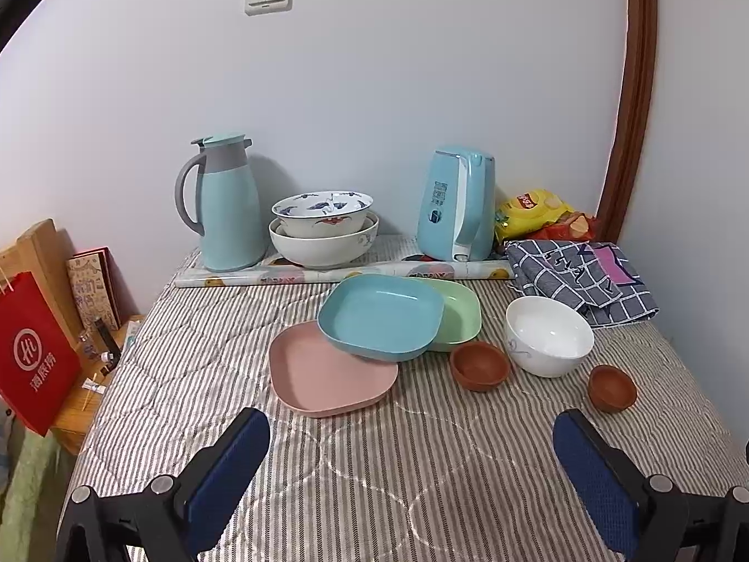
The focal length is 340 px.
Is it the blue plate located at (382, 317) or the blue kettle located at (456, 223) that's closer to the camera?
the blue plate
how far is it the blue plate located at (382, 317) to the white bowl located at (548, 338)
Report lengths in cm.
22cm
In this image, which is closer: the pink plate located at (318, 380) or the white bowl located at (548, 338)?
the pink plate
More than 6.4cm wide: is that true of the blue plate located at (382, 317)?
yes
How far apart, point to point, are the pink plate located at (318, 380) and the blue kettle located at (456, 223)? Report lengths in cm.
34cm
